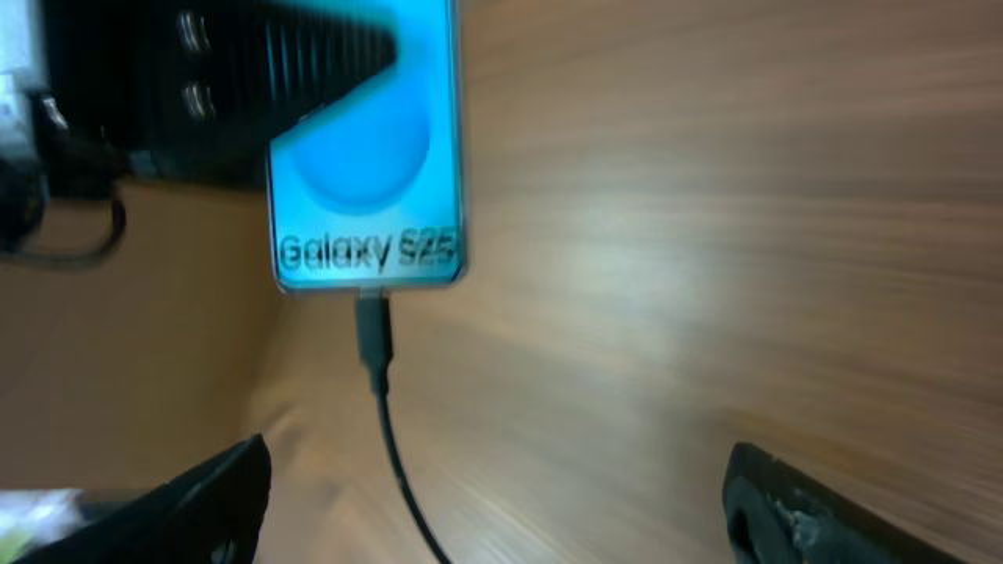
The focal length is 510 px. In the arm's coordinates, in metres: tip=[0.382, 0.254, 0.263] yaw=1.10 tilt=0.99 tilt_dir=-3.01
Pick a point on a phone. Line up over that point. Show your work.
Phone: pixel (364, 173)
Where the gripper would land: (806, 460)
Offset right in the image ~ -0.057 m
Offset up in the image ~ 0.085 m
Image right, in the arm's axes = (cos(yaw), sin(yaw)) = (cos(1.10), sin(1.10)) = (0.454, 0.891)
Image up, in the arm's axes = (-sin(yaw), cos(yaw)) = (-0.891, 0.454)
Move = offset right * image right + offset up * image up = -0.057 * (0.454, 0.891) + 0.085 * (-0.891, 0.454) = (-0.102, -0.012) m
New position = tip + move = (0.382, 0.254) + (-0.102, -0.012) = (0.280, 0.242) m
Distance to move = sqrt((-0.102)**2 + (-0.012)**2) = 0.103 m
Lined up before moving (within 0.02 m)? 0.103 >= 0.02, so no
